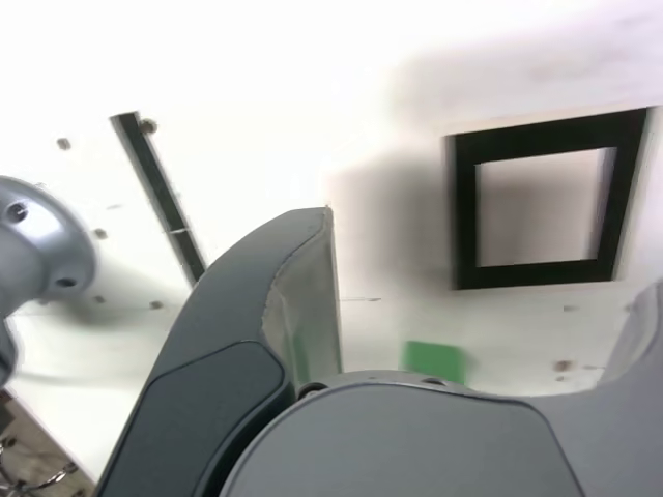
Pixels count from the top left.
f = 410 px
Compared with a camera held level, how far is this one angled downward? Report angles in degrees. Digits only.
55
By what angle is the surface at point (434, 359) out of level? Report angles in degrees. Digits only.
78
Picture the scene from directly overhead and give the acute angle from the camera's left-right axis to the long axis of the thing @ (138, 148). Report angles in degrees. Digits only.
77
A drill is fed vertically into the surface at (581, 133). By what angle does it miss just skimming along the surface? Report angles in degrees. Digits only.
89
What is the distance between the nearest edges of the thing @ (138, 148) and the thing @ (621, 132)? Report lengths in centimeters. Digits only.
17.2
